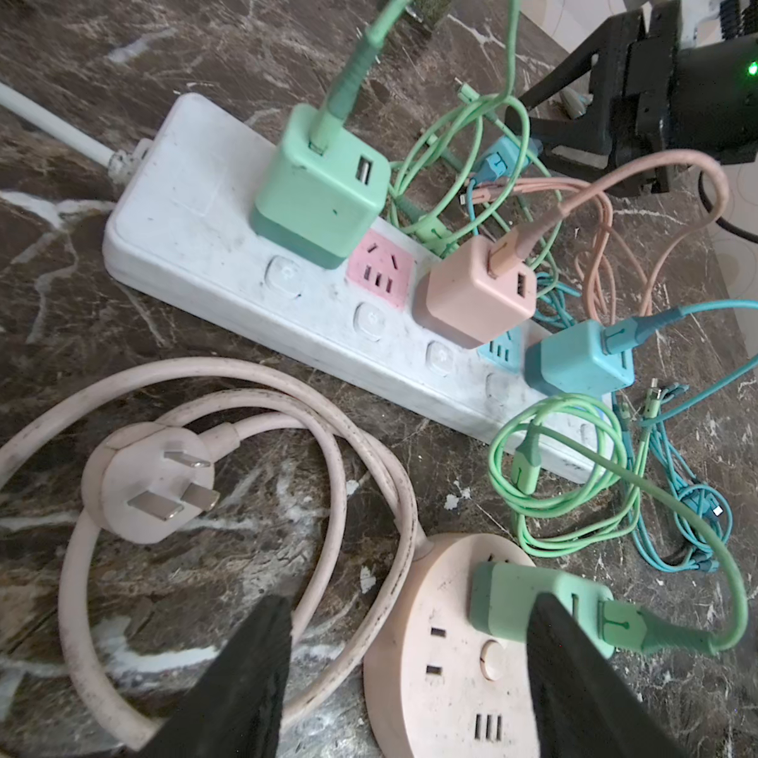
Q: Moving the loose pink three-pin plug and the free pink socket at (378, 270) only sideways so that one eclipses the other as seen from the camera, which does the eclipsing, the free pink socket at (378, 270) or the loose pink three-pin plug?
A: the loose pink three-pin plug
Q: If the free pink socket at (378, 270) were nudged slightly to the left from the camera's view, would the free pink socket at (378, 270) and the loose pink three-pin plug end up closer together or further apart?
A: closer together
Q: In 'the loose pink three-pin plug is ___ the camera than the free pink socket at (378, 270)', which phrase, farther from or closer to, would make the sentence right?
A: closer to
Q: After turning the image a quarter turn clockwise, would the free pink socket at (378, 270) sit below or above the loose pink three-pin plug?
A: below
